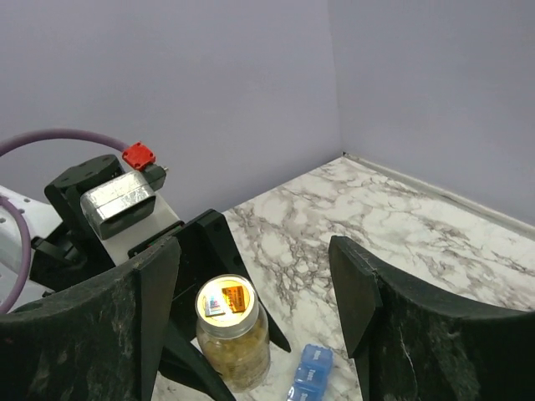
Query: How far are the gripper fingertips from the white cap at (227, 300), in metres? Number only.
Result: 0.076
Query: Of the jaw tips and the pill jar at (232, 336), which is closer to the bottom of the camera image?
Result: the pill jar at (232, 336)
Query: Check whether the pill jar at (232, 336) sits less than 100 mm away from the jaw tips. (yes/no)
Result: yes
